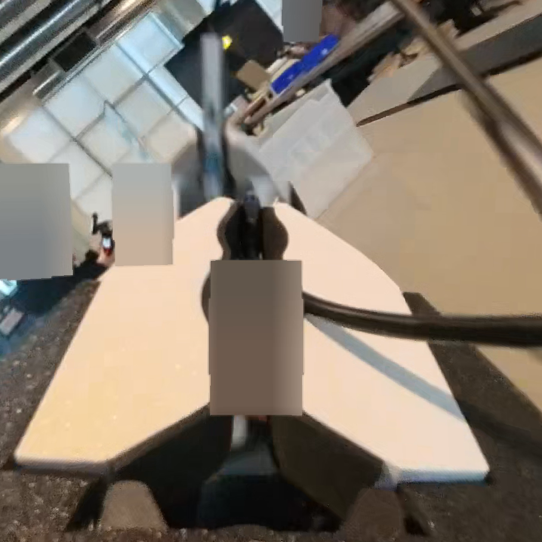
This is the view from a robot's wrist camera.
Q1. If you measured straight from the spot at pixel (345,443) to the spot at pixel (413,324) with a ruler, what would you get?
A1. ~2.2 cm

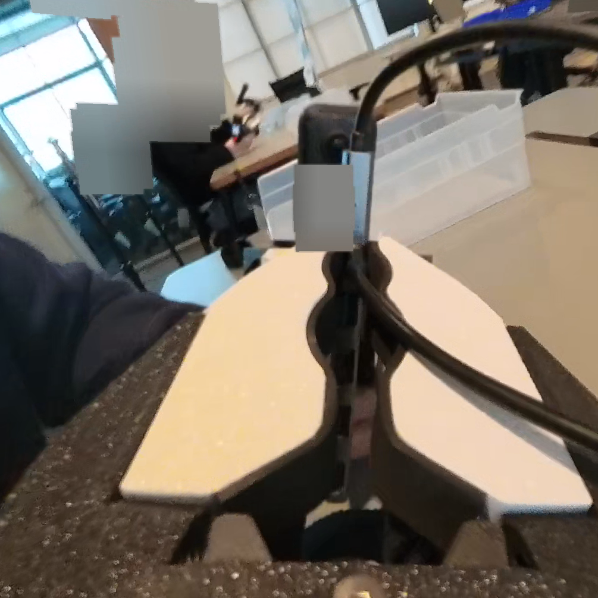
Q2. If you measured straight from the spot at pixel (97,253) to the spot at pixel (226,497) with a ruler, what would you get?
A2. ~472.4 cm

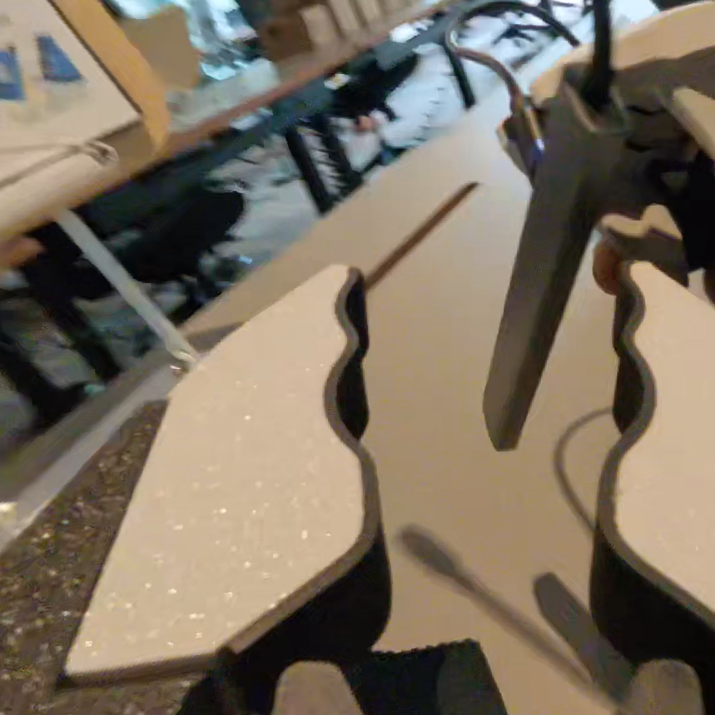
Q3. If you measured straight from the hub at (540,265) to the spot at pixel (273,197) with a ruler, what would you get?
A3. ~414.4 cm

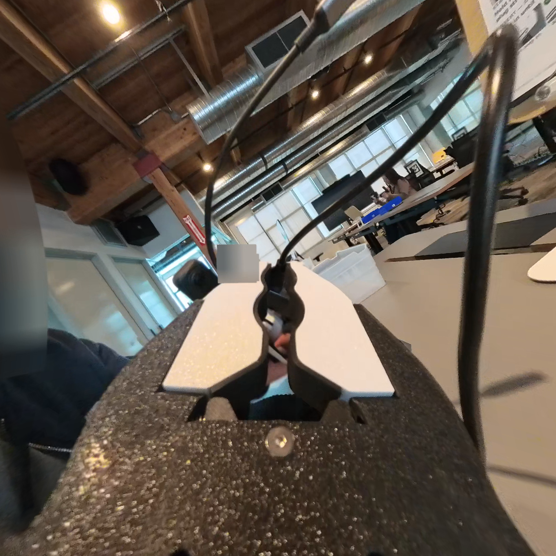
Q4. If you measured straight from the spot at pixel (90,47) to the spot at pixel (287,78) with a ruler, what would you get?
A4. ~183.5 cm

